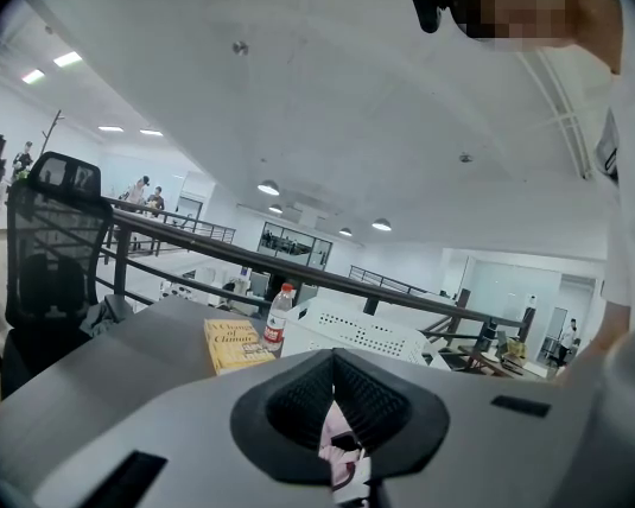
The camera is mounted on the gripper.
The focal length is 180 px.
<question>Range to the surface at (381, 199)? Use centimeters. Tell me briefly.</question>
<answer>The surface at (381, 199) is at a depth of 502.5 centimeters.</answer>
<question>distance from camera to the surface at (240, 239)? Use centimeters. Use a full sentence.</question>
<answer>The distance from the camera to the surface at (240, 239) is 681.4 centimeters.</answer>
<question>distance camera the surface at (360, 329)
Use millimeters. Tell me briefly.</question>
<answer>The depth of the surface at (360, 329) is 524 millimeters.</answer>
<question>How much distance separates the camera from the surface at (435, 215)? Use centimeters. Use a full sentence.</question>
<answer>From where the picture was taken, the surface at (435, 215) is about 388.3 centimeters away.</answer>
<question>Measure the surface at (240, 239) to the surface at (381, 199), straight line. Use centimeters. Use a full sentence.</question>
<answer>From the surface at (240, 239) to the surface at (381, 199) it is 538.7 centimeters.</answer>
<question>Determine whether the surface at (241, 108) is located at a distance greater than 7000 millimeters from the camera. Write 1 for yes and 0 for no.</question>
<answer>0</answer>
